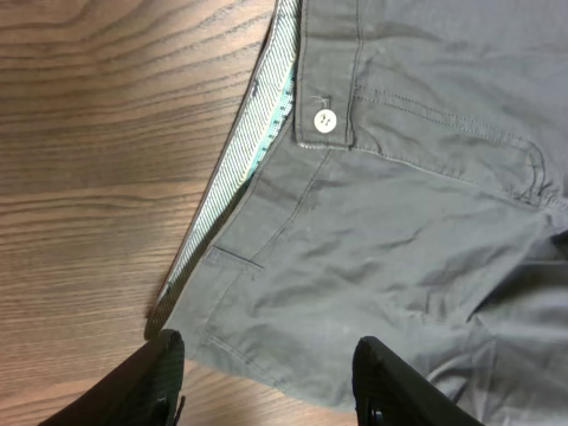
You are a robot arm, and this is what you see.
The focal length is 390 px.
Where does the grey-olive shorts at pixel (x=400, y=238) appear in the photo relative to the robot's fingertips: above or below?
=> above
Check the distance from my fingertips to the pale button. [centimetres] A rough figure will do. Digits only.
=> 20
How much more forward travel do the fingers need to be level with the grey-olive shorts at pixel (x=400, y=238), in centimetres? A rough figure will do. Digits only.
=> 20
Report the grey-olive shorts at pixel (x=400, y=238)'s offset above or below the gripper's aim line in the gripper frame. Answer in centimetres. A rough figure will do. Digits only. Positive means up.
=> -8
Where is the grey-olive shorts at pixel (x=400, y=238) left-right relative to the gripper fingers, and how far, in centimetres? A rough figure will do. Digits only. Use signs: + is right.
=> 10
